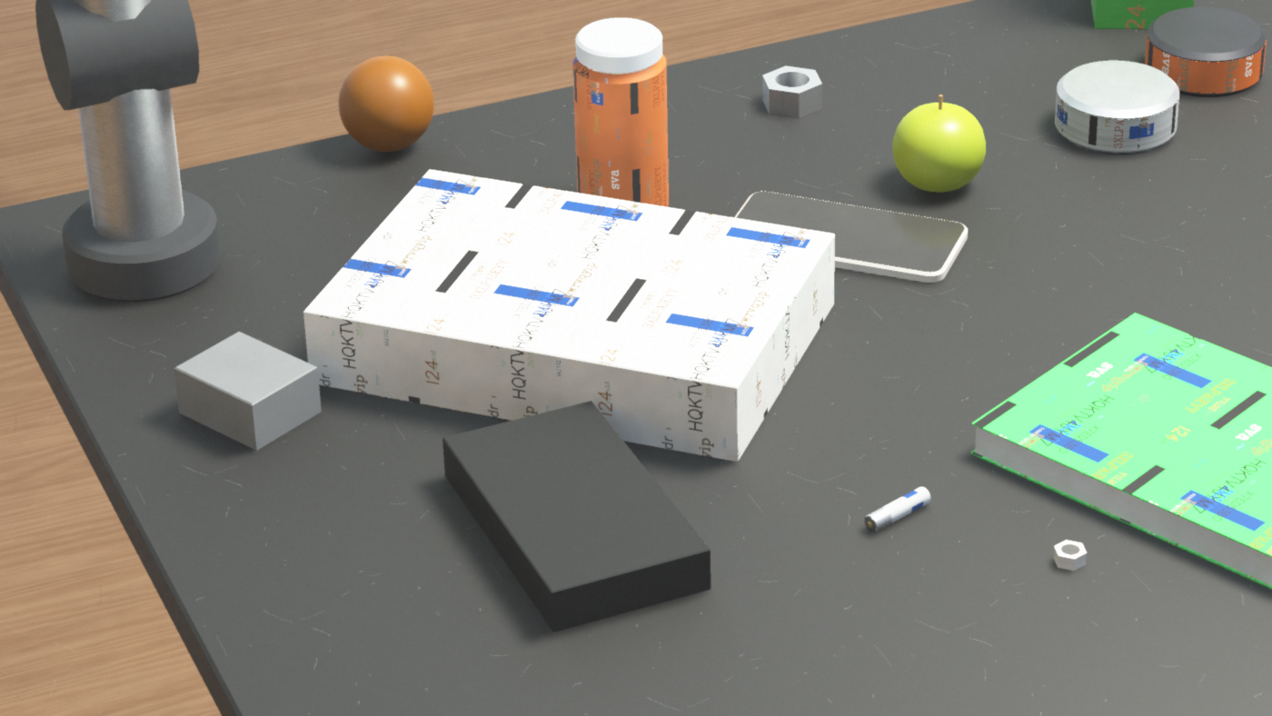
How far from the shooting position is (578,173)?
2.092 metres

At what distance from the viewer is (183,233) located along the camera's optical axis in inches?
79.96

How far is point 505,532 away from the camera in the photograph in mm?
1753

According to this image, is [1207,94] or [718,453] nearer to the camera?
[718,453]

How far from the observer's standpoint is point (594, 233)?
1.984 meters

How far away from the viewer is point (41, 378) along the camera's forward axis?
326.9 cm

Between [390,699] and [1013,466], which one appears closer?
[390,699]

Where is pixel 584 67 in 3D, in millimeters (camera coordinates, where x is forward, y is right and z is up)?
(2045, -34, 190)

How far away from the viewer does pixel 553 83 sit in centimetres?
382.9

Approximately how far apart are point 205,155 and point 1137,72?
1.718m

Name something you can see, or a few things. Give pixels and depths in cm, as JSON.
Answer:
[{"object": "can", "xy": [1207, 50], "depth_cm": 222.7}, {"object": "nut", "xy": [1069, 555], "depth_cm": 174.9}]

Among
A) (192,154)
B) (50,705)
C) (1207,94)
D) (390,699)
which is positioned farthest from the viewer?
(192,154)

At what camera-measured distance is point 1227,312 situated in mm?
1987

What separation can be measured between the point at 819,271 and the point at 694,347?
131mm

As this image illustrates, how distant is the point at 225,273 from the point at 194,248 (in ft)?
0.126

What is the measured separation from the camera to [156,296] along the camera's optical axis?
2023 millimetres

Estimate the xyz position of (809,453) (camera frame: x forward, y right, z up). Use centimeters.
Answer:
(185.8, 10.3, -5.7)

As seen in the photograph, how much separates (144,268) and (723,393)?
1.369 feet
